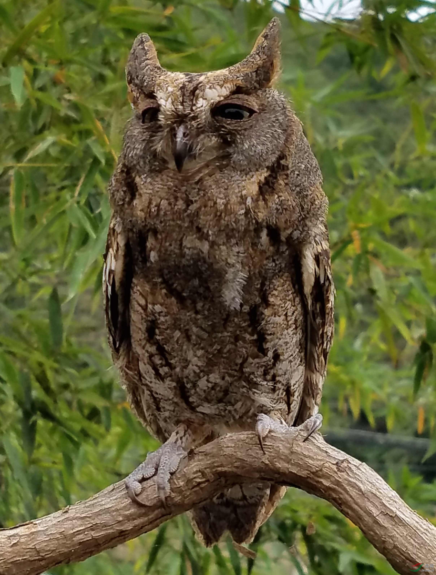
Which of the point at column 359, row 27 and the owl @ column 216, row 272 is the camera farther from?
I'd go with the point at column 359, row 27.

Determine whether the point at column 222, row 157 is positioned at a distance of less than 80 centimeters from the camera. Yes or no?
yes

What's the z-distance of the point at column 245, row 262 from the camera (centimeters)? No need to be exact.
It's 38 centimeters away.

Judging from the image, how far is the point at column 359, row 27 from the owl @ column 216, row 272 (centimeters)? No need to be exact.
Close to 19 centimeters.

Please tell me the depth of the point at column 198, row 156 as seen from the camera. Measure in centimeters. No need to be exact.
Roughly 37 centimeters from the viewpoint.

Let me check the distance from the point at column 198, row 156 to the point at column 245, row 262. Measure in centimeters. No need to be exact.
Best guess: 5 centimeters.

